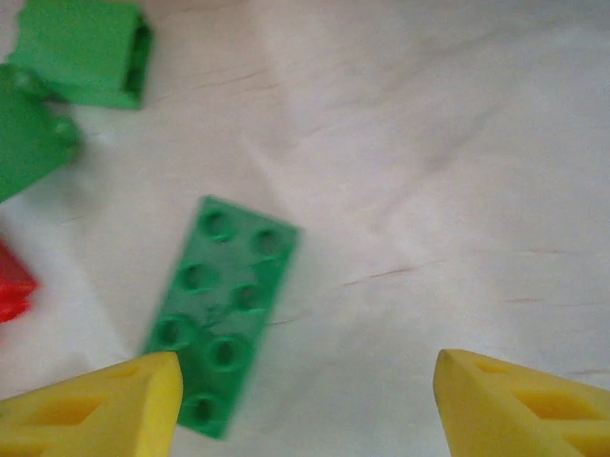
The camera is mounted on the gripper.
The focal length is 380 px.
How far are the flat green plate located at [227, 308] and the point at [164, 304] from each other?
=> Around 1.8 cm, point to point.
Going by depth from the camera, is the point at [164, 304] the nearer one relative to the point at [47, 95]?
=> yes
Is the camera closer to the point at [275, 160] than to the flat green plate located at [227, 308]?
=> no
